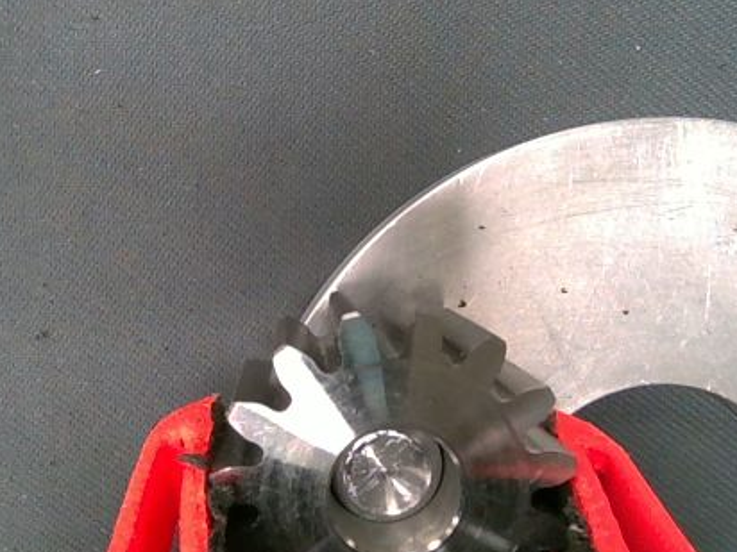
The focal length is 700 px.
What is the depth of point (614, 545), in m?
0.071
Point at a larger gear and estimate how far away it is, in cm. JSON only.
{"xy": [385, 474], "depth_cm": 7.9}
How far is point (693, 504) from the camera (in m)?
0.128
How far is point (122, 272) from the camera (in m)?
0.120
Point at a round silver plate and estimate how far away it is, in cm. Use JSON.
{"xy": [652, 250], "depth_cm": 11.0}
